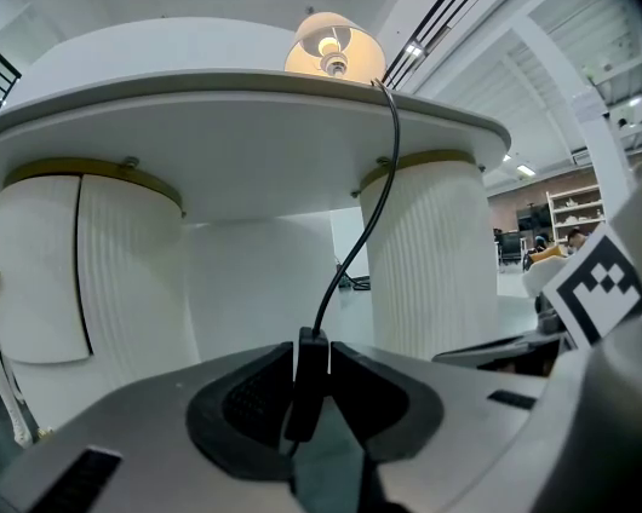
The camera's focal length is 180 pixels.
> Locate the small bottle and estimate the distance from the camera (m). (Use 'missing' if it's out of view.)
missing
> At which pixel can you see the inline switch, and how far away, in m? (Use 'missing' if it's out of view.)
(304,391), 0.090 meters
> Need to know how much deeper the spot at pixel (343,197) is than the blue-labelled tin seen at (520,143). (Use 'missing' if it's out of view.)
missing
> Tell me the distance from the camera to the spot at pixel (281,217).
about 0.646 meters
